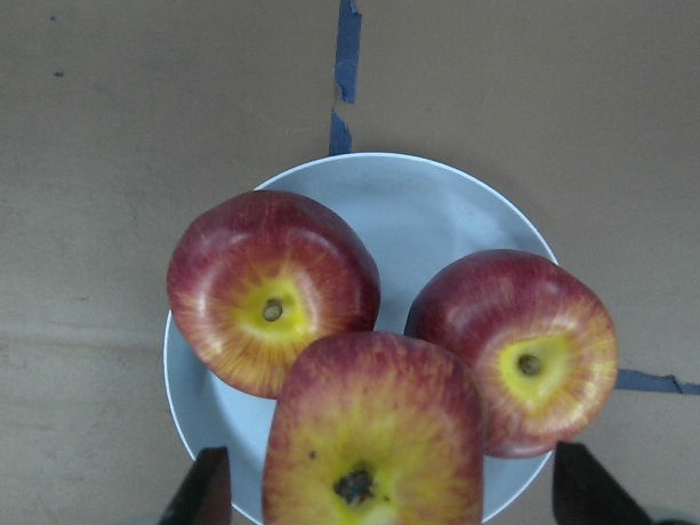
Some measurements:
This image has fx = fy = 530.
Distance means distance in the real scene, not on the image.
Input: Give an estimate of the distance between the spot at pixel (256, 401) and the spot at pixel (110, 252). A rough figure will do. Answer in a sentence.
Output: The distance from the spot at pixel (256, 401) to the spot at pixel (110, 252) is 4 in.
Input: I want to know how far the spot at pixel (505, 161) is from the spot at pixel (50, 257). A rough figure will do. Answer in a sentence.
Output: As the crow flies, the spot at pixel (505, 161) to the spot at pixel (50, 257) is 8 in.
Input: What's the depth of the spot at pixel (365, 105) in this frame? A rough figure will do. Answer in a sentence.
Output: The spot at pixel (365, 105) lies at roughly 9 in from the camera.
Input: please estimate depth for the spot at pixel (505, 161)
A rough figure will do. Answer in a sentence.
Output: From where the picture was taken, the spot at pixel (505, 161) is about 9 in away.
